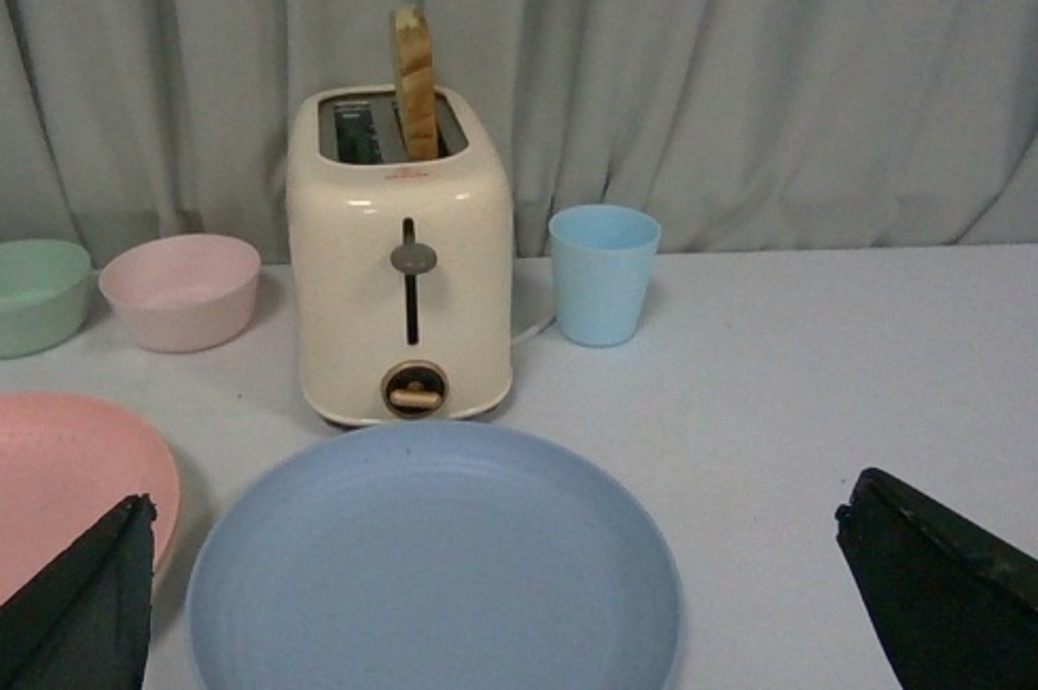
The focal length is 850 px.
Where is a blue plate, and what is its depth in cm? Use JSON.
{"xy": [433, 608], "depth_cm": 40.2}
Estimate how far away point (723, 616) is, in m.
0.402
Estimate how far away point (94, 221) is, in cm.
69.2
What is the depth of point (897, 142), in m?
0.657
